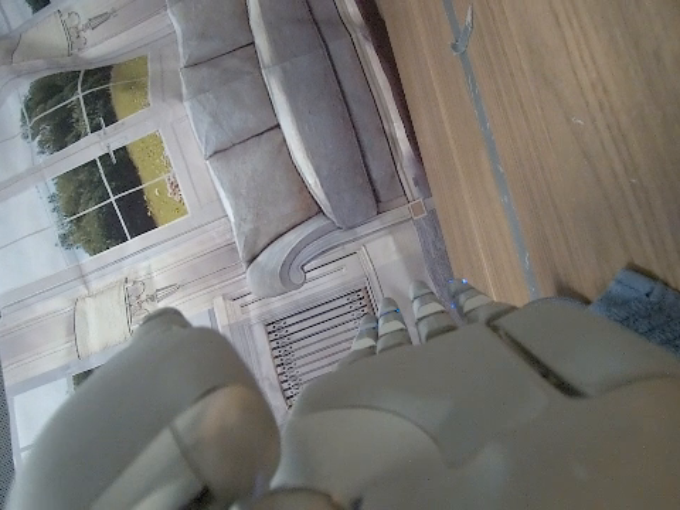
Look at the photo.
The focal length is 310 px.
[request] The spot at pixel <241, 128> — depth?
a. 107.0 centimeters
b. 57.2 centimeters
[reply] b. 57.2 centimeters
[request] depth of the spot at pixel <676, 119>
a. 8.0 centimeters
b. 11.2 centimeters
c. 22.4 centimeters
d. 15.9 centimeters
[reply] b. 11.2 centimeters
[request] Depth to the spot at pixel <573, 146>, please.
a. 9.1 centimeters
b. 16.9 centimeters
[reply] b. 16.9 centimeters
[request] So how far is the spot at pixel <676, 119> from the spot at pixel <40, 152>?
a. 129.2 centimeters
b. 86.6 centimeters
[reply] b. 86.6 centimeters
